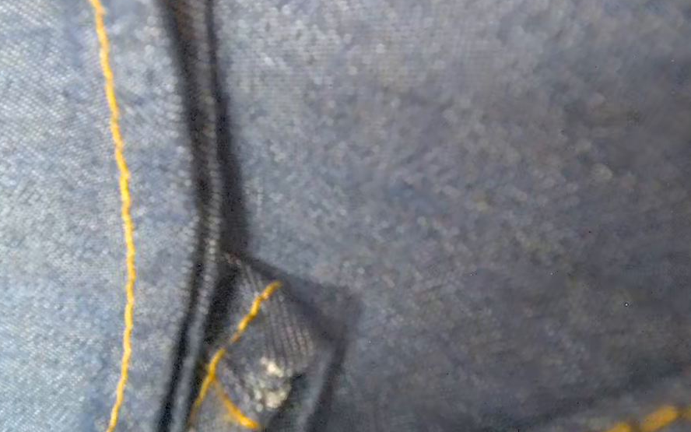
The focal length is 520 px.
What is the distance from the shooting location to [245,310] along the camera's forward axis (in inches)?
3.41

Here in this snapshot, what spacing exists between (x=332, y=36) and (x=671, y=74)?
4.4 cm

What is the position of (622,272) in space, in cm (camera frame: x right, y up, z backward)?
(3.8, -0.8, -8.1)

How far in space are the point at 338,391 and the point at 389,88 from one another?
0.047m

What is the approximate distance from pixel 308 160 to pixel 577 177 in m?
0.038

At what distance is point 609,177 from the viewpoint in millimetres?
78

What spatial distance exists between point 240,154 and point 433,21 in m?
0.033

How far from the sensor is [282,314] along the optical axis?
0.087 metres

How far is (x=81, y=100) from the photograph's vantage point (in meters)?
0.074

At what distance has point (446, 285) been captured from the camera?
85mm

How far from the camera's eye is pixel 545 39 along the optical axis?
0.247ft

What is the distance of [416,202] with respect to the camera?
8.2cm

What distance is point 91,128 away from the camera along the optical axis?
0.076m

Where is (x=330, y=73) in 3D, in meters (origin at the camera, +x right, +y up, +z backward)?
(-0.003, 0.020, -0.078)

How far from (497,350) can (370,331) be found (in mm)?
19

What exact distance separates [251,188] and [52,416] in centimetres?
5.3

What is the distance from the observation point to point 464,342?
3.39 inches

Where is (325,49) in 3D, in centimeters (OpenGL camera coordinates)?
(-0.4, 2.3, -7.7)
